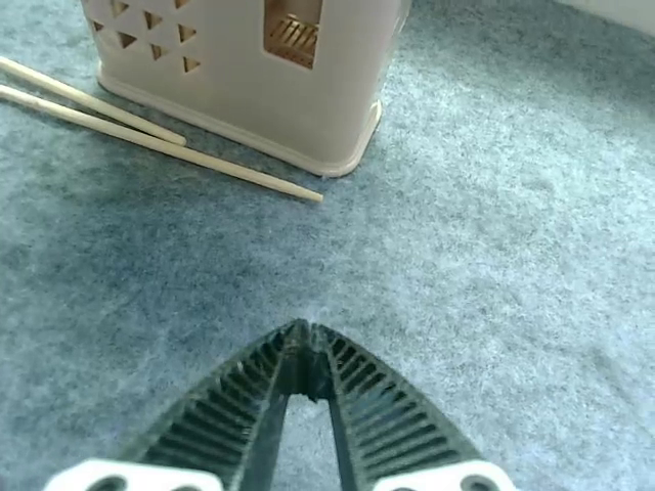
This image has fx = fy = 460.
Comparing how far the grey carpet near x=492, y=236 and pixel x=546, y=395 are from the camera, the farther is the grey carpet near x=492, y=236.
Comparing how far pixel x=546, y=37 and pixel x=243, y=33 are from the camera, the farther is pixel x=546, y=37.
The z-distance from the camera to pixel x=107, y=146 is 8.5 in.
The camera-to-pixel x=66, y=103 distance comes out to 8.9 in.
